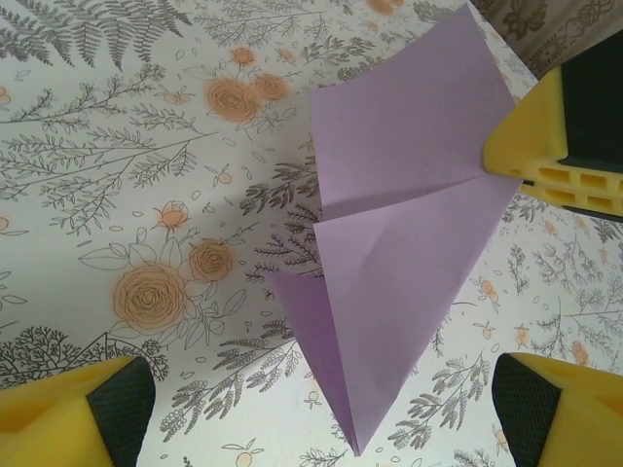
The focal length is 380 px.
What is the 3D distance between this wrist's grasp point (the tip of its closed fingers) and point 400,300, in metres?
0.066

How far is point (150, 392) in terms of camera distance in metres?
0.094

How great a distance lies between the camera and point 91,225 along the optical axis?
0.224 meters

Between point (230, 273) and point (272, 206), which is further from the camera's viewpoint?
point (272, 206)

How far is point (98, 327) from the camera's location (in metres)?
0.202

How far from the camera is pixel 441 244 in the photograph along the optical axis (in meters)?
0.154

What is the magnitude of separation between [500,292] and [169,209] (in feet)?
0.917

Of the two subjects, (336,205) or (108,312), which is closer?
(336,205)

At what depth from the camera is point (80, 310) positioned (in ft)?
0.663

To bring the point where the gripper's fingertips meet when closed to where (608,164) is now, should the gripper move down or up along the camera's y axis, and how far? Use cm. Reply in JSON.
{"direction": "up", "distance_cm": 5.5}

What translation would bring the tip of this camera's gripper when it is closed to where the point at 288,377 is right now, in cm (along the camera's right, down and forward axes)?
(-1.8, 5.2, 13.6)

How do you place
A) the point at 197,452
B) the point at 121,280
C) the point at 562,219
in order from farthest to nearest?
the point at 562,219 → the point at 121,280 → the point at 197,452

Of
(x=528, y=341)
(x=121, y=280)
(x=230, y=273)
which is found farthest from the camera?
(x=528, y=341)

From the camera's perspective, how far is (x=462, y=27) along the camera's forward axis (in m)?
0.190

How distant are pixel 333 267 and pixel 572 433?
100 millimetres

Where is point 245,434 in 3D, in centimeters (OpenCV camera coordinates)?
(-3.8, 11.0, 20.7)

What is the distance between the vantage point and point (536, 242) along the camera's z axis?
38.3 centimetres

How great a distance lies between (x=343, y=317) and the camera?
0.150 meters

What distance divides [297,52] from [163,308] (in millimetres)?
277

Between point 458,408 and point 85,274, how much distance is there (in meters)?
0.256

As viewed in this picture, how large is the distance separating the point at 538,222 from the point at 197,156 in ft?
1.145

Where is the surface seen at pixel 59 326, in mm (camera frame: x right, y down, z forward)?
(-133, 48, 196)

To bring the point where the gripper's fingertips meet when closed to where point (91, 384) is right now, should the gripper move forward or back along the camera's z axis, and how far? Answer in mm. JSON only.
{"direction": "back", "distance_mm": 19}

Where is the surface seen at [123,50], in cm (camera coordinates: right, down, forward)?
(-14.7, -14.2, 28.9)

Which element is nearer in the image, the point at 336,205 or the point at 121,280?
the point at 336,205

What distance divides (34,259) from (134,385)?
0.536 ft

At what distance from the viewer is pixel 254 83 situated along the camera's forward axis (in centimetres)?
32.7
